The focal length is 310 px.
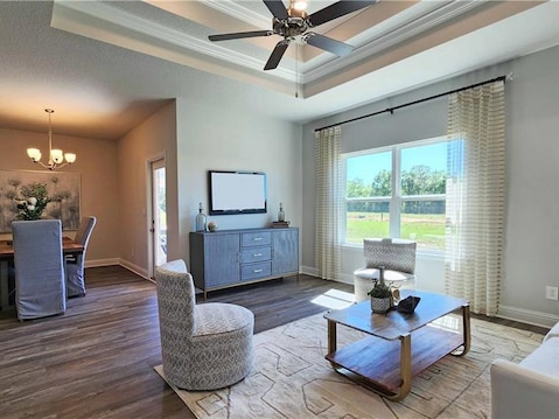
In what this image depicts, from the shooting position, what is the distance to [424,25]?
3010mm

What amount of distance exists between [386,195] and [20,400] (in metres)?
4.49

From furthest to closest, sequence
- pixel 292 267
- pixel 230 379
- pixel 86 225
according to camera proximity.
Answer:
pixel 292 267
pixel 86 225
pixel 230 379

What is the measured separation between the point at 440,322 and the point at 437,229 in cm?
126

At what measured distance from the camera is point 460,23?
2.85m

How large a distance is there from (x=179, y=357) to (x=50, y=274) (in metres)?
2.36

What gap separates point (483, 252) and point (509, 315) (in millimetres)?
704

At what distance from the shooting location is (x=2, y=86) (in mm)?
3518

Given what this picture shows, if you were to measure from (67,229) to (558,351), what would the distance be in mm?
7313

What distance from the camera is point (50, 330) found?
3008 mm

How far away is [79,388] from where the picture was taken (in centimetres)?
207

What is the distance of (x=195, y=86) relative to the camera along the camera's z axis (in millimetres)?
3755

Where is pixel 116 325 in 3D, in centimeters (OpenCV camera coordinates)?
(-177, 125, 318)

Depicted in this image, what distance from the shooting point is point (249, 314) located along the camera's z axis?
2.39 meters

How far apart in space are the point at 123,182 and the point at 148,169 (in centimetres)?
171

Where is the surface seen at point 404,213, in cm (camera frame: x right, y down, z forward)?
(171, 5, 441)

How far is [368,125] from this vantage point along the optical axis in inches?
186

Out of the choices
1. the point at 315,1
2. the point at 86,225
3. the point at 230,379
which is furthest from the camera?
the point at 86,225

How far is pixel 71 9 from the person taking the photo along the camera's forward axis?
2.48 metres

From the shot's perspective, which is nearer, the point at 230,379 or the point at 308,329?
the point at 230,379

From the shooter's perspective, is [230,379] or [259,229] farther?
[259,229]

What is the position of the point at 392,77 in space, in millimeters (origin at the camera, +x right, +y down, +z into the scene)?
(1304, -1540, 3698)

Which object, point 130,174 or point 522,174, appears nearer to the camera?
point 522,174
